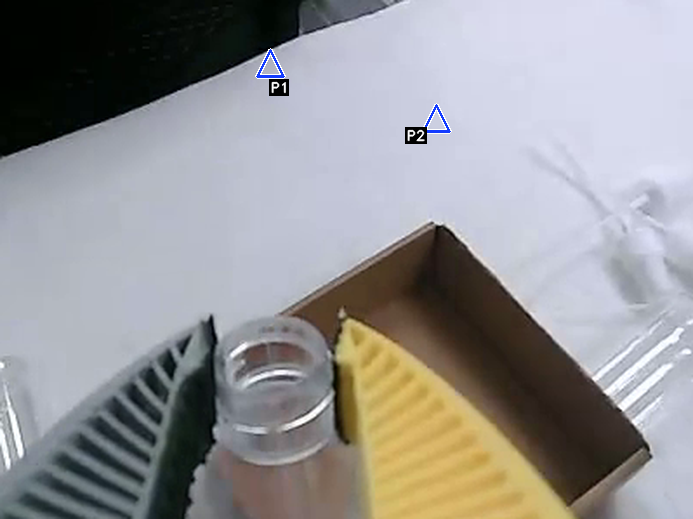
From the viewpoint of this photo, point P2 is 532 mm away.
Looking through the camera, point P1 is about 559 mm away.
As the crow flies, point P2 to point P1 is 129 mm.
